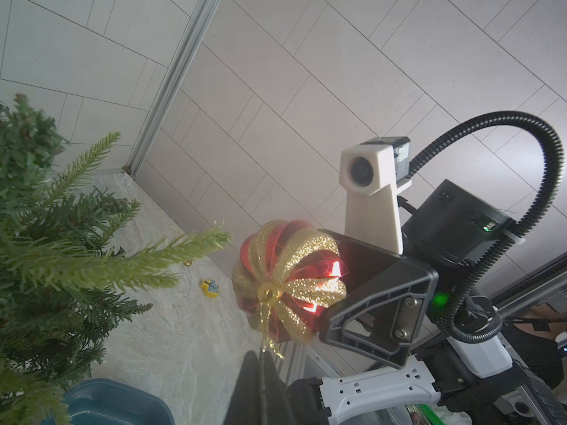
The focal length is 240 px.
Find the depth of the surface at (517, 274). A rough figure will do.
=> approximately 67cm
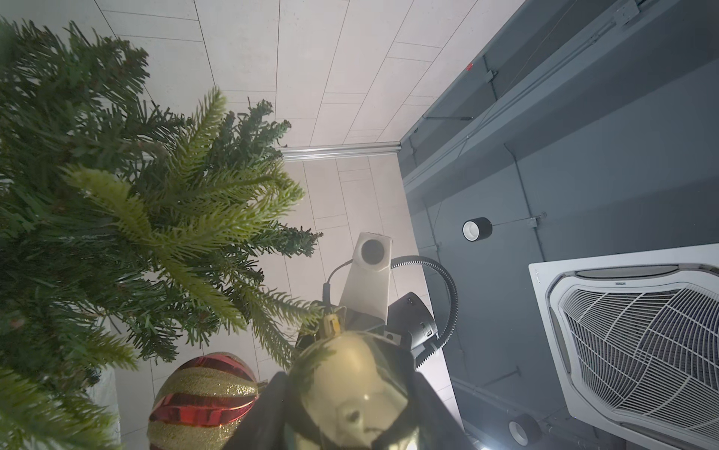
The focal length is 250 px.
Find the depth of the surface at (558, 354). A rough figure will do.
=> approximately 171cm
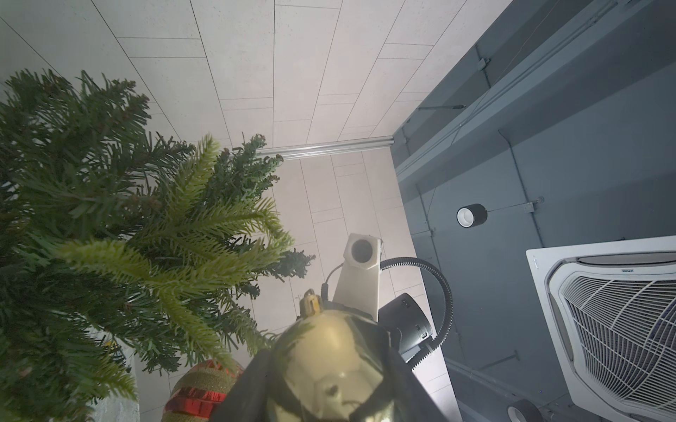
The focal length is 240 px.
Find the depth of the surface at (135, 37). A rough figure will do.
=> approximately 39cm
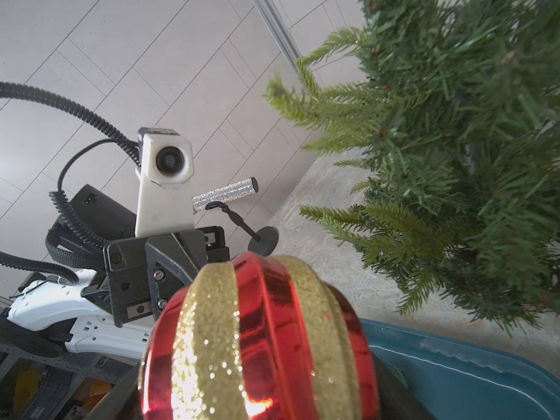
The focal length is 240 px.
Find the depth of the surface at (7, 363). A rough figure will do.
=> approximately 32cm
